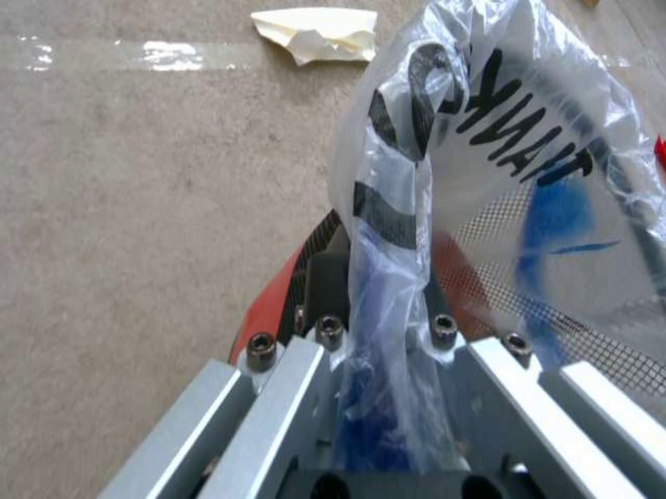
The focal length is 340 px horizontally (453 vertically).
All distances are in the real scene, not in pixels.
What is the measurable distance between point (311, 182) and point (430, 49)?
1.441 feet

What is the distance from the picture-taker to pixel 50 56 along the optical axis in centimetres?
44.3

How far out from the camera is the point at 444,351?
0.311ft

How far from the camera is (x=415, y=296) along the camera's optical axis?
9.7 cm

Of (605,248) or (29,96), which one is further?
(29,96)

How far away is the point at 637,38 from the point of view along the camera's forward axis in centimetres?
154.5

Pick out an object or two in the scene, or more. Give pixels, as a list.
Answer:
- printed clear bag (500,159)

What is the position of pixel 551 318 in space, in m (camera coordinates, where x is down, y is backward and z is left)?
(0.033, -0.208, -0.133)

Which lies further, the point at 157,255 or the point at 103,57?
the point at 103,57

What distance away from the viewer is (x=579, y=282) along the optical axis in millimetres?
193

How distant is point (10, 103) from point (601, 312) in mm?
602

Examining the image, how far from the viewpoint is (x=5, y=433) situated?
0.307m

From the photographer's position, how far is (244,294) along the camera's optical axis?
43.9cm

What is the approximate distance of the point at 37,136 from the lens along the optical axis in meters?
0.404

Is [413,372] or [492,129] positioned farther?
[492,129]

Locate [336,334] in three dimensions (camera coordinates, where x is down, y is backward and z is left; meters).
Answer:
(0.018, -0.094, -0.001)

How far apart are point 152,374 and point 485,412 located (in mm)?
379

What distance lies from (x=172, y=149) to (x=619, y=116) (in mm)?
478
